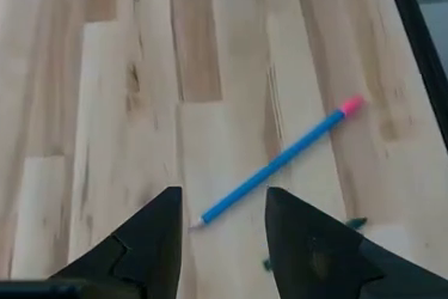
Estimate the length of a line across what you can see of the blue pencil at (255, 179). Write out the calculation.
Actual span ≈ 18.4 cm
Endpoints: (194, 228), (361, 97)
Apparent span = √((361 - 194)² + (228 - 97)²) = 212 px
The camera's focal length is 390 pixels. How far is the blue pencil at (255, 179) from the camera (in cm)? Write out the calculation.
Depth = focal length · actual span / apparent span = 390 · 18.4 / 212 = 33.8 cm
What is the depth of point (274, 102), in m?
0.349
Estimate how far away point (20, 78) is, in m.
0.375
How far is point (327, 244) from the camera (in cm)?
7.2
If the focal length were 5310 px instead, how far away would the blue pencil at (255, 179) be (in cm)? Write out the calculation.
Depth = focal length · actual span / apparent span = 5310 · 18.4 / 212 = 460.9 cm
